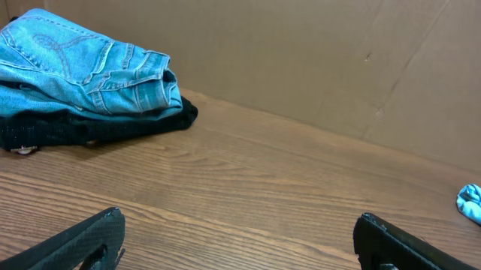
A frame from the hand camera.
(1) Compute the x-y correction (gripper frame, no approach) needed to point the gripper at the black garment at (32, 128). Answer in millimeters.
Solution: Move the gripper 253 mm left and 49 mm down.
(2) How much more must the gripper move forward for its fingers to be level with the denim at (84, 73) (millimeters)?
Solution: 313 mm from the fingertips.
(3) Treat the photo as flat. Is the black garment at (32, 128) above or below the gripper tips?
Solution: In the photo, the black garment at (32, 128) is above the gripper tips.
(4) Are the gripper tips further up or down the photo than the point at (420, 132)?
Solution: The gripper tips are further down in the photo.
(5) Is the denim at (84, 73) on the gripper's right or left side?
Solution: Left.
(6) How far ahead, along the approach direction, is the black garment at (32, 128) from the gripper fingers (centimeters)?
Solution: 19.5 cm along the approach axis.
